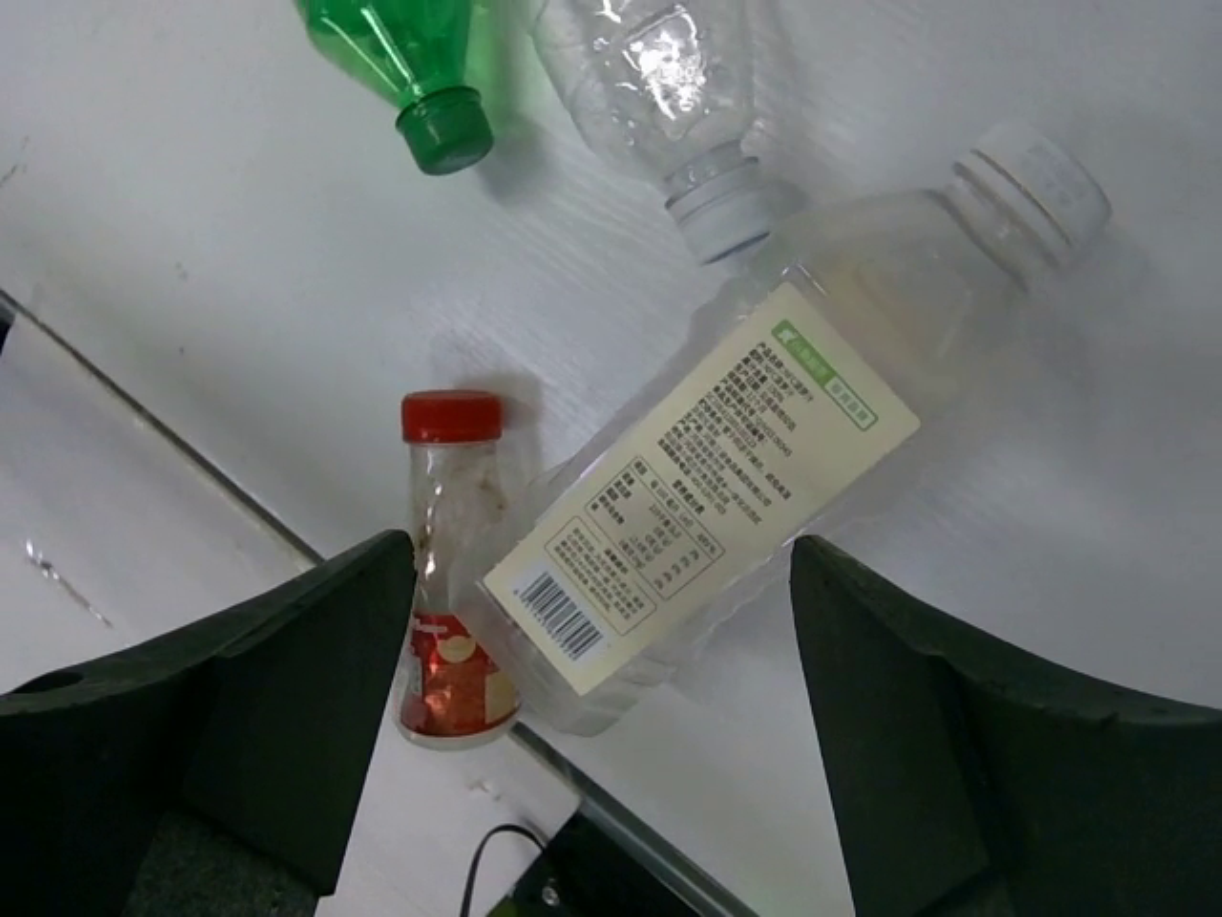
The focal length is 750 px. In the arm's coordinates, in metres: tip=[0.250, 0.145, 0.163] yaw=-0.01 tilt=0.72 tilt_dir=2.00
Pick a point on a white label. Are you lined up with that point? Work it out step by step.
White label: pixel (783, 415)
Spot straight below the gripper: (694, 470)
Offset right in the picture ≈ 0.024 m
Offset up in the picture ≈ 0.017 m
Picture right, in the arm's axes = (cos(yaw), sin(yaw)) = (cos(-0.01), sin(-0.01)) = (1.000, -0.010)
Picture up, in the arm's axes = (-sin(yaw), cos(yaw)) = (0.010, 1.000)
Move = offset right × picture right + offset up × picture up = 0.024 × (1.000, -0.010) + 0.017 × (0.010, 1.000) = (0.024, 0.017) m
Goal = tip + move = (0.250, 0.145) + (0.024, 0.017) = (0.274, 0.162) m
Distance to move = √(0.024² + 0.017²) = 0.029 m
Lined up (within 0.02 m)? 0.029 ≥ 0.02, so no
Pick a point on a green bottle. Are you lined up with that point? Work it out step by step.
Green bottle: pixel (401, 46)
Spot straight below the gripper: (694, 470)
Offset right in the picture ≈ -0.116 m
Offset up in the picture ≈ 0.129 m
Picture right, in the arm's axes = (cos(yaw), sin(yaw)) = (cos(-0.01), sin(-0.01)) = (1.000, -0.010)
Picture up, in the arm's axes = (-sin(yaw), cos(yaw)) = (0.010, 1.000)
Move = offset right × picture right + offset up × picture up = -0.116 × (1.000, -0.010) + 0.129 × (0.010, 1.000) = (-0.115, 0.130) m
Goal = tip + move = (0.250, 0.145) + (-0.115, 0.130) = (0.135, 0.275) m
Distance to move = √((-0.115)² + 0.130²) = 0.174 m
Lined up (within 0.02 m)? 0.174 ≥ 0.02, so no
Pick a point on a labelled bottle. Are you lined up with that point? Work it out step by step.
Labelled bottle: pixel (455, 702)
Spot straight below the gripper: (694, 470)
Offset right in the picture ≈ -0.109 m
Offset up in the picture ≈ -0.116 m
Picture right, in the arm's axes = (cos(yaw), sin(yaw)) = (cos(-0.01), sin(-0.01)) = (1.000, -0.010)
Picture up, in the arm's axes = (-sin(yaw), cos(yaw)) = (0.010, 1.000)
Move = offset right × picture right + offset up × picture up = -0.109 × (1.000, -0.010) + (-0.116) × (0.010, 1.000) = (-0.110, -0.115) m
Goal = tip + move = (0.250, 0.145) + (-0.110, -0.115) = (0.140, 0.030) m
Distance to move = √((-0.110)² + (-0.115)²) = 0.159 m
Lined up (within 0.02 m)? 0.159 ≥ 0.02, so no
